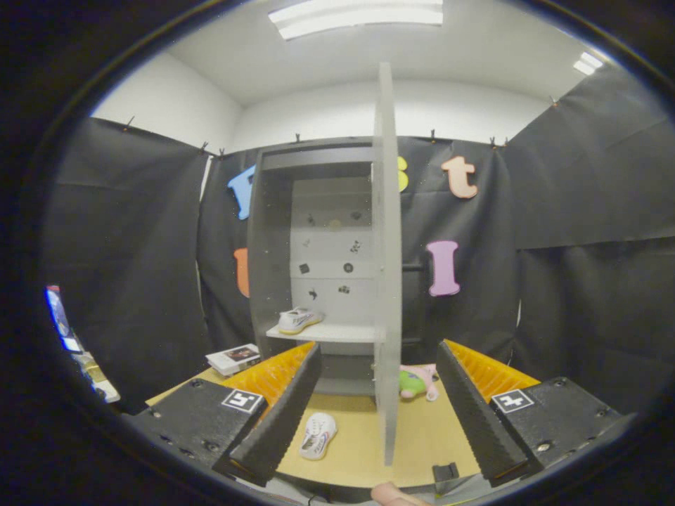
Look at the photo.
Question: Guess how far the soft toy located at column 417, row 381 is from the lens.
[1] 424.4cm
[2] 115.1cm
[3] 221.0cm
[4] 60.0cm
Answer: [4] 60.0cm

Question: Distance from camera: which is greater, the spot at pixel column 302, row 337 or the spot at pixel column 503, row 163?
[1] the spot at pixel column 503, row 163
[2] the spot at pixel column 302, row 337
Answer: [1] the spot at pixel column 503, row 163

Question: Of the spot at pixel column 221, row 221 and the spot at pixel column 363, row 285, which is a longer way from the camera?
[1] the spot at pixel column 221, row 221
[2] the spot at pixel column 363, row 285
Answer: [1] the spot at pixel column 221, row 221

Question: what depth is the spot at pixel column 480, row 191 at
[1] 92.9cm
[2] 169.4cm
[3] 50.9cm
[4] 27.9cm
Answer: [1] 92.9cm

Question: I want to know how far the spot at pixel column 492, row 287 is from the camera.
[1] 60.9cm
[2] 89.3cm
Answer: [2] 89.3cm

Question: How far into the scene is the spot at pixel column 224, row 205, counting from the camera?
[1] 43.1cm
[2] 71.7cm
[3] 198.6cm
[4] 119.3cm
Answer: [4] 119.3cm

